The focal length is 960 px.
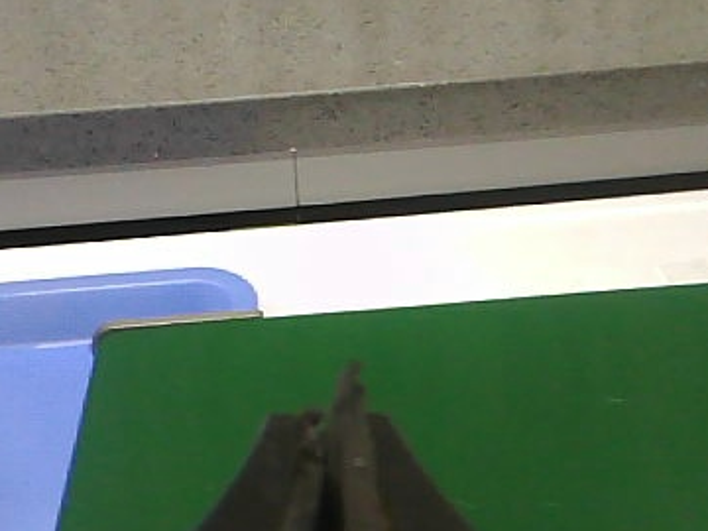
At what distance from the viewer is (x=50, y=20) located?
0.688 meters

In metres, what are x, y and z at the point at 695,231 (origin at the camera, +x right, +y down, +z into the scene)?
(0.209, -0.021, 0.598)

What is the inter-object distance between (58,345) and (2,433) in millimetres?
67

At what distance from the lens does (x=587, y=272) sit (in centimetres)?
57.4

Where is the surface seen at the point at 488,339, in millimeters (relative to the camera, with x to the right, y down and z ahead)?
(60, 33, 432)

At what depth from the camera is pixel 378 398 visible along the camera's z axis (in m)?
0.406

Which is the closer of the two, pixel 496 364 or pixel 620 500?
pixel 620 500

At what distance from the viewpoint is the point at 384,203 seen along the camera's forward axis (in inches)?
25.19

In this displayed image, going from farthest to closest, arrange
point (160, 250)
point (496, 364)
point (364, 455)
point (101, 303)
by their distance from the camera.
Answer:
point (160, 250), point (101, 303), point (496, 364), point (364, 455)

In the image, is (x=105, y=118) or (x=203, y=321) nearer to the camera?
(x=203, y=321)

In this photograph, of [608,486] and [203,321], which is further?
[203,321]

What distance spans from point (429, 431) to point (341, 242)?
24.1 centimetres

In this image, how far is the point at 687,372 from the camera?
41.0 centimetres

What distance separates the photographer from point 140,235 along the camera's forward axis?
637 millimetres

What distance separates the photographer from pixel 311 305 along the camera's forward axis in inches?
22.24

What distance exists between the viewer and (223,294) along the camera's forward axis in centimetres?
53.5

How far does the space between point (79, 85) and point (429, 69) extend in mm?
218

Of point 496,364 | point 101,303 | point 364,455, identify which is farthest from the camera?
point 101,303

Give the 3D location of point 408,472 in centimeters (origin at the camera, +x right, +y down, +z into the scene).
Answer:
(0.6, 2.1, 9.9)

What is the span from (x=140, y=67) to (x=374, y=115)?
0.155m

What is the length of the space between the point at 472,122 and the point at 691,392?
254mm

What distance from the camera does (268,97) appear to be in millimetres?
577
